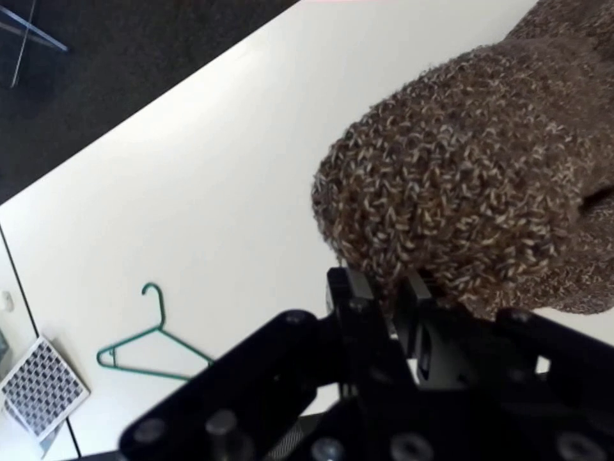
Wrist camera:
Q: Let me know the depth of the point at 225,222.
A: Roughly 90.7 cm.
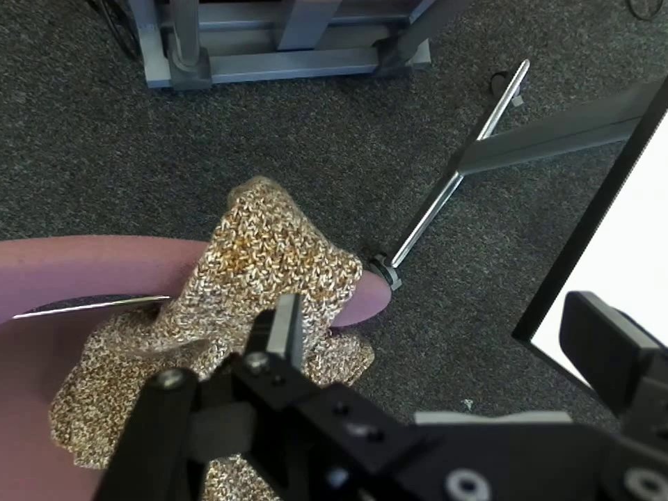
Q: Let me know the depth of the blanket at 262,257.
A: Roughly 28.3 cm.
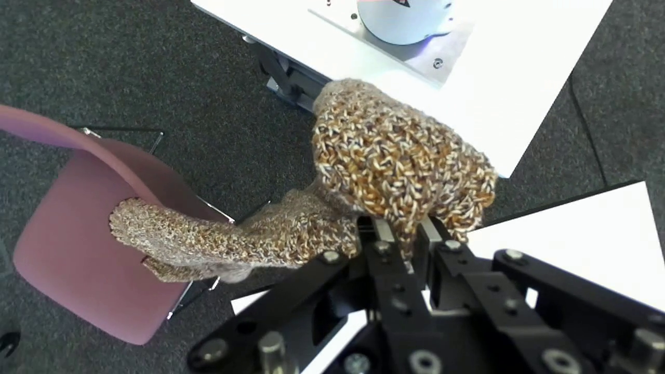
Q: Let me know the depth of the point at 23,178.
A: Roughly 136.7 cm.
